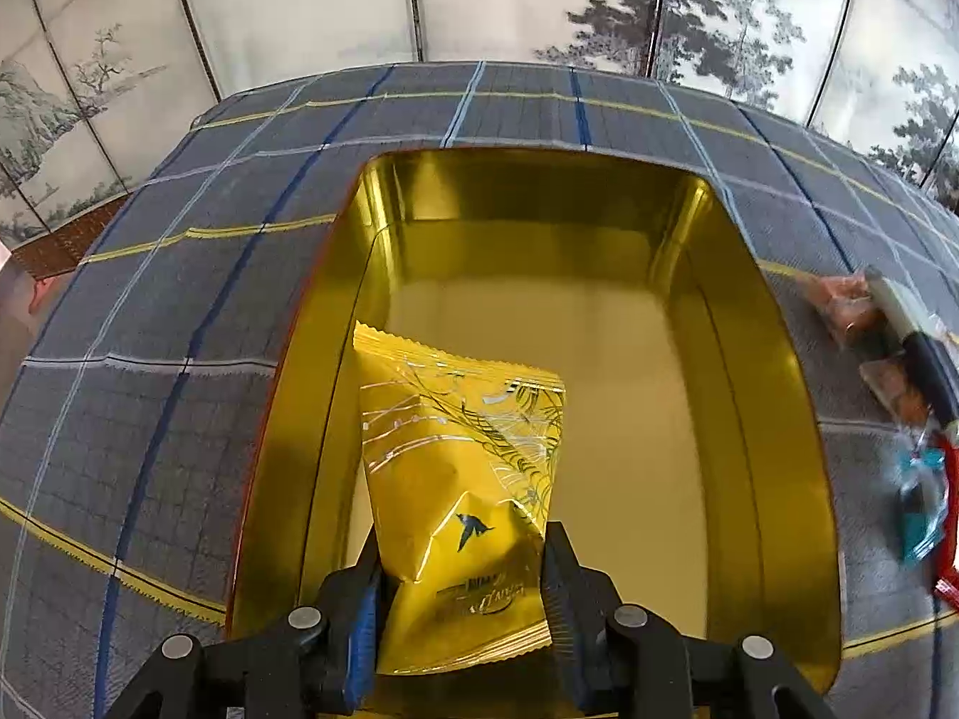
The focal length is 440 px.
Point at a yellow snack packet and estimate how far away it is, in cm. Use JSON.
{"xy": [464, 450], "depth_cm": 9.7}
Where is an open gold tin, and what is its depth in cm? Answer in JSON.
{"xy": [791, 393], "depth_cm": 12.3}
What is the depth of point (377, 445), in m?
0.099
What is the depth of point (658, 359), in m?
0.180
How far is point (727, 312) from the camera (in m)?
0.171
